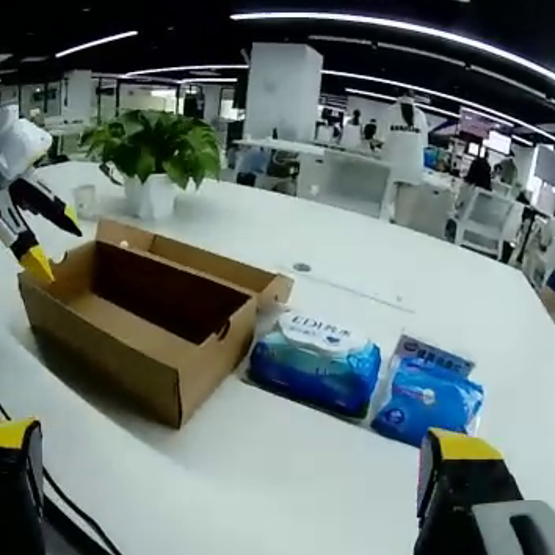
Depth to the potted plant at (160, 151), please. Measure in meters. ~0.762 m
What's the actual width across the blue tissue pack at (311, 359)? Measure in meters. ~0.098 m
Hey, which is nearer the camera, the box at (157, 311) or the blue tissue pack at (311, 359)? the blue tissue pack
